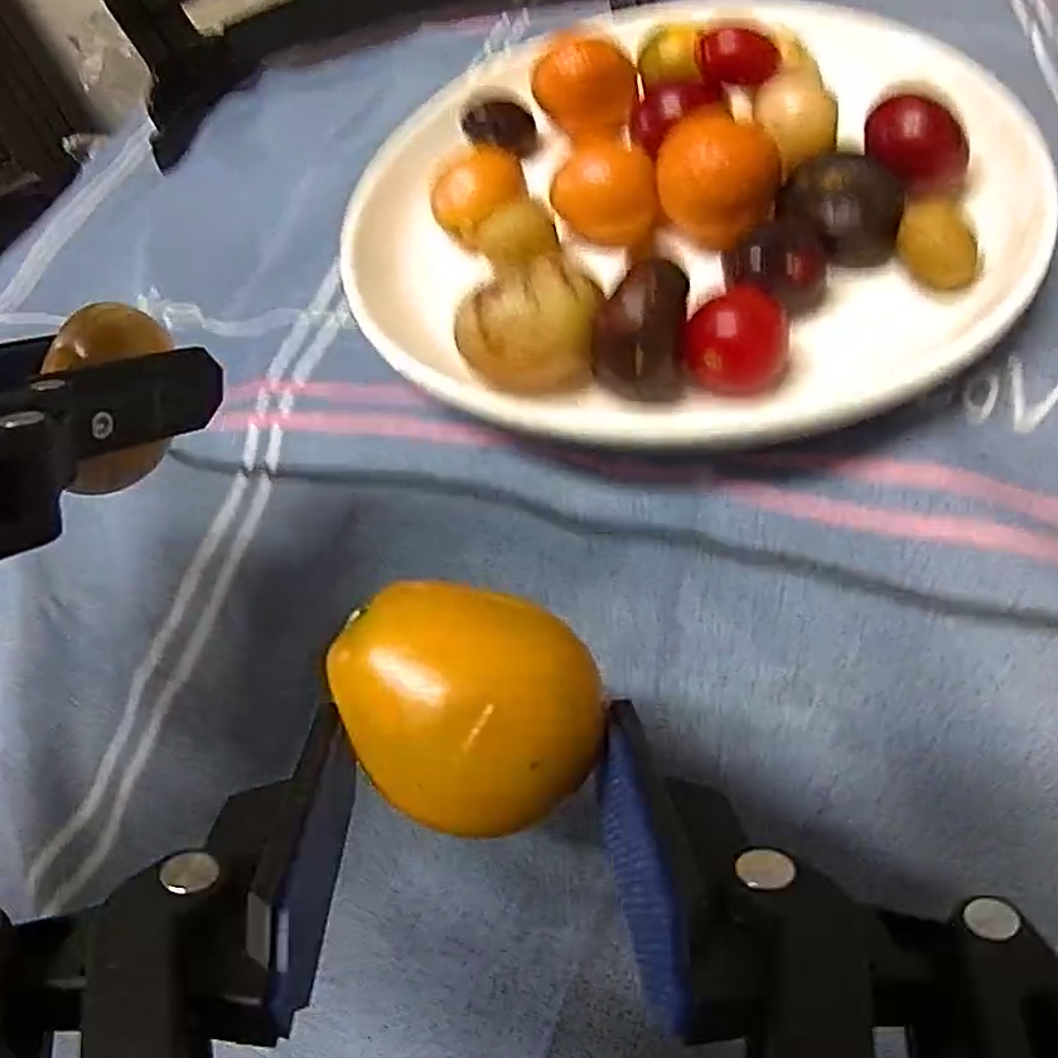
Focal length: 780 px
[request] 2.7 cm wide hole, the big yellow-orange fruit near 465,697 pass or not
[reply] No.
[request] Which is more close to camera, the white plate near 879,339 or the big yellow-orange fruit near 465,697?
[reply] The big yellow-orange fruit.
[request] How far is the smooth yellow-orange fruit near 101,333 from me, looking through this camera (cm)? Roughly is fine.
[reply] Maybe 16 cm.
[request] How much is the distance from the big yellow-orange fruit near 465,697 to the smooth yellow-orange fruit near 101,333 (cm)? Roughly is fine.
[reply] approx 12 cm
